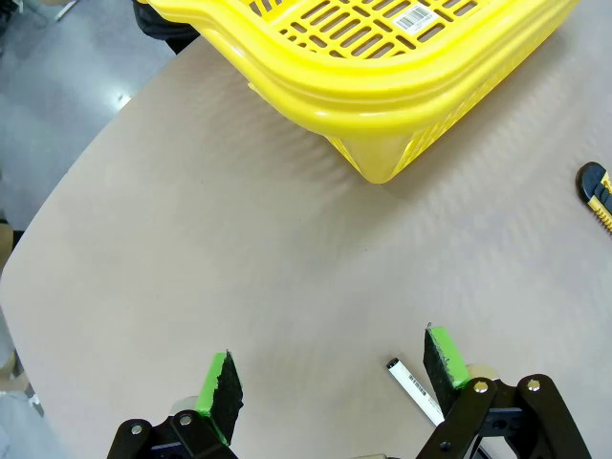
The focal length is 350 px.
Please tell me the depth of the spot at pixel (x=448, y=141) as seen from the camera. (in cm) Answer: 24.3 centimetres
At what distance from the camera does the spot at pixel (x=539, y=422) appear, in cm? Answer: 6.6 centimetres
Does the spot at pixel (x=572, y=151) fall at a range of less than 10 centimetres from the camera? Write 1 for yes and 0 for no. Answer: 0
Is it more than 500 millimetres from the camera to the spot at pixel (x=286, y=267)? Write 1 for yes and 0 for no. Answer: 0
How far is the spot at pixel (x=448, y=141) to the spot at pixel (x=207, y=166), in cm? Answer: 19.5 centimetres
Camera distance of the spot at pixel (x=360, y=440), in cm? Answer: 22.3 centimetres
